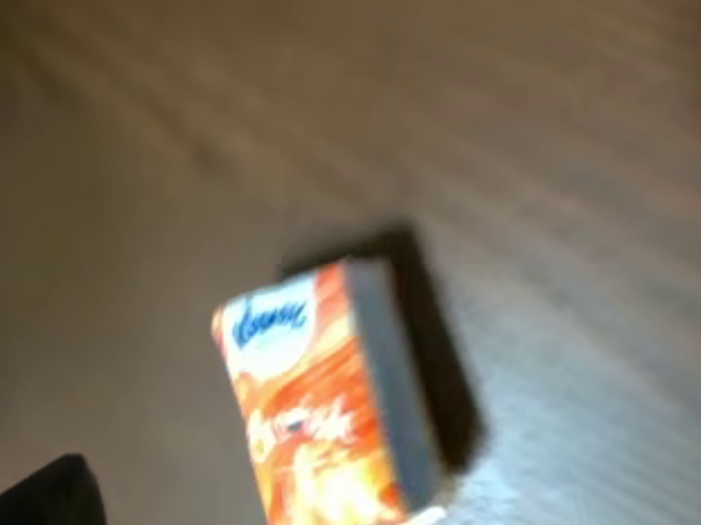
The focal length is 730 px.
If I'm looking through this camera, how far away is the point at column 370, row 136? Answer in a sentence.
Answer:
From where the picture was taken, the point at column 370, row 136 is about 22.5 cm away.
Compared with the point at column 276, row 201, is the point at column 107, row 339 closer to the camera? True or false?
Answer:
False.
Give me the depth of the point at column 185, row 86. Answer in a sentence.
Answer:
From the lens, the point at column 185, row 86 is about 26.3 cm away.
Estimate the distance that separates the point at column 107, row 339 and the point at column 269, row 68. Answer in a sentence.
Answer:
The direct distance between the point at column 107, row 339 and the point at column 269, row 68 works out to 13.0 cm.
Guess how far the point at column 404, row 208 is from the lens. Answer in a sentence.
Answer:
The point at column 404, row 208 lies at roughly 22.2 cm from the camera.
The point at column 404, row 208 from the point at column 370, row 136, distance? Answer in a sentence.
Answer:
Measured point to point, the point at column 404, row 208 and the point at column 370, row 136 are 2.5 cm apart.
